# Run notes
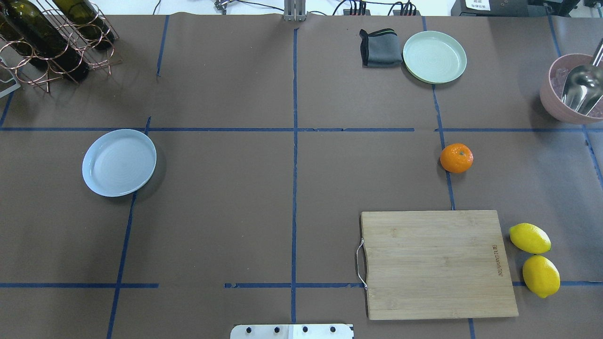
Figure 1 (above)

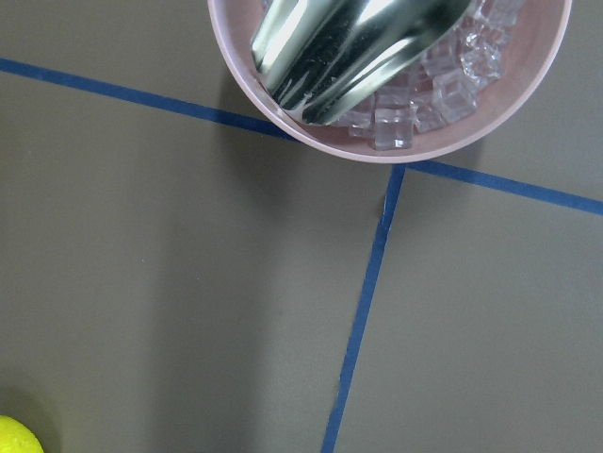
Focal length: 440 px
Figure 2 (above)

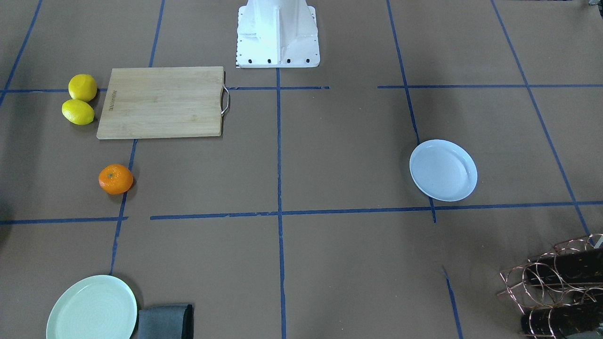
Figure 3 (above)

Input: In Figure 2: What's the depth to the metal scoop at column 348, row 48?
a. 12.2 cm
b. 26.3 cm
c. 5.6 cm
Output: b
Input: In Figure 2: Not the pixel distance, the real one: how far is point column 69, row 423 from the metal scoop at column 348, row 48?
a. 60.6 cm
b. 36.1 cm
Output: b
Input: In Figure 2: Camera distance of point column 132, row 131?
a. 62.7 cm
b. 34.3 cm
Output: b
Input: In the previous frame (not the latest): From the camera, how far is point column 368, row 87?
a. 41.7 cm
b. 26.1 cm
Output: b
